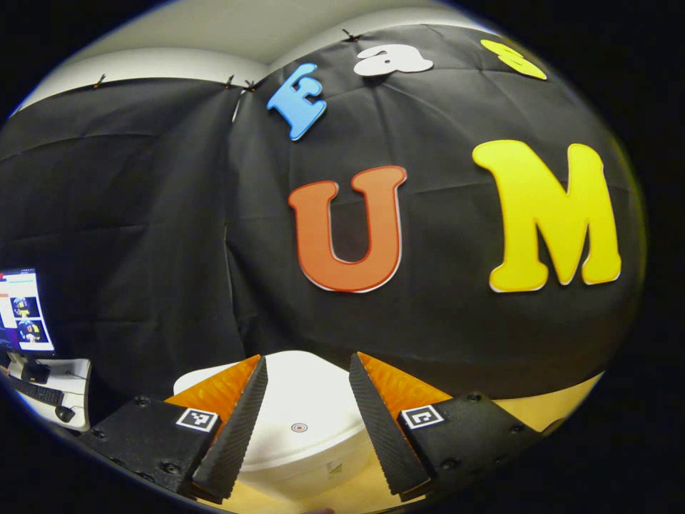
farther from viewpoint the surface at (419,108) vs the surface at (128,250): The surface at (128,250).
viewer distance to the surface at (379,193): 46.4 centimeters.
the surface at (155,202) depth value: 50.6 centimeters.
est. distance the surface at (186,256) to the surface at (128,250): 19.7 centimeters.
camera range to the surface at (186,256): 57.4 centimeters.
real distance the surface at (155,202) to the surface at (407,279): 73.7 centimeters.
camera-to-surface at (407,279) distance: 44.4 centimeters.
